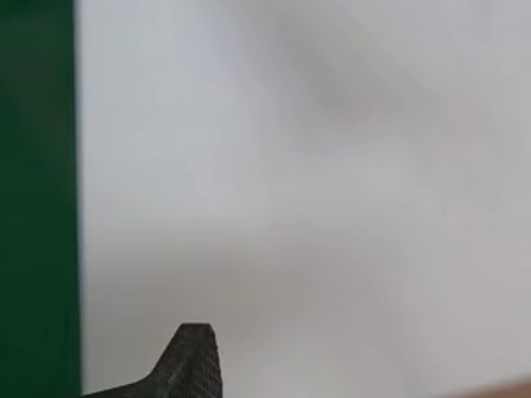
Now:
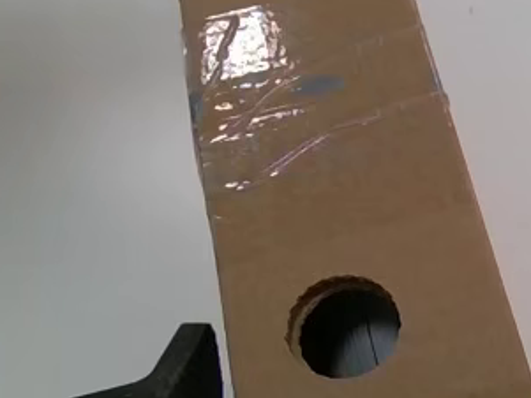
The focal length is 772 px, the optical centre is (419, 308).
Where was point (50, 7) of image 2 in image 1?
[176, 276]
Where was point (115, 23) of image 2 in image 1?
[232, 291]
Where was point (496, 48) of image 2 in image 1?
out of view
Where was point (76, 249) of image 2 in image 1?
out of view
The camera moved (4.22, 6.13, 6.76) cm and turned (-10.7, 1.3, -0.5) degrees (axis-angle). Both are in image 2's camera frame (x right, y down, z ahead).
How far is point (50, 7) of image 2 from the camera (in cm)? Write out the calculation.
In image 1: (176, 276)
Lens distortion: small
Without the rotation = (176, 276) rotated by (10.7, -1.3, 0.5) degrees = (151, 126)
Parallax in y = 126 - 7 = 119 px
Pixels from centre = 126 - 308 = -182 px
Depth = (focal length * move down - pixels from centre * move ahead) / parallax = (772 * 6.13 - (-182) * 6.76) / 119 = (4732.36 - (-1230.32)) / 119 = 5962.68 / 119 = 50.1 cm
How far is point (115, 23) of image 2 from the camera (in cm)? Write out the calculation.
In image 1: (232, 291)
Lens distortion: small
Without the rotation = (232, 291) rotated by (10.7, -1.3, 0.5) degrees = (210, 142)
Parallax in y = 142 - 23 = 119 px
Pixels from centre = 142 - 308 = -166 px
Depth = (focal length * move down - pixels from centre * move ahead) / parallax = (772 * 6.13 - (-166) * 6.76) / 119 = (4732.36 - (-1122.16)) / 119 = 5854.52 / 119 = 49.2 cm
